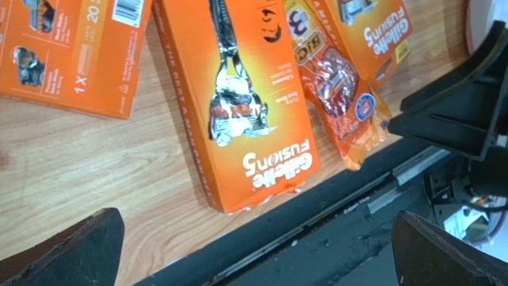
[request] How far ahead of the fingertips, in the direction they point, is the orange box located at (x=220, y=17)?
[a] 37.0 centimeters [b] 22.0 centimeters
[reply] [b]
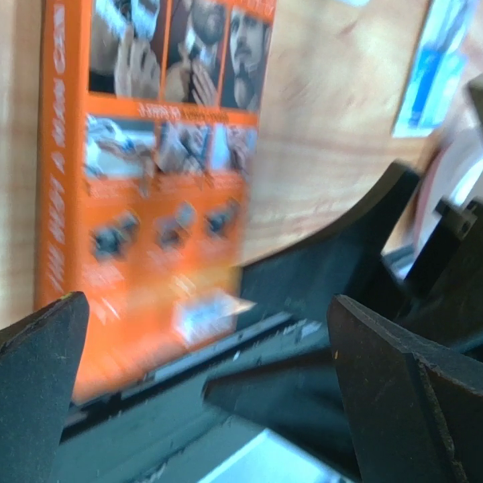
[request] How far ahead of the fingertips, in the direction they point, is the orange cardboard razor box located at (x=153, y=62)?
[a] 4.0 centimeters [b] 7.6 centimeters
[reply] [b]
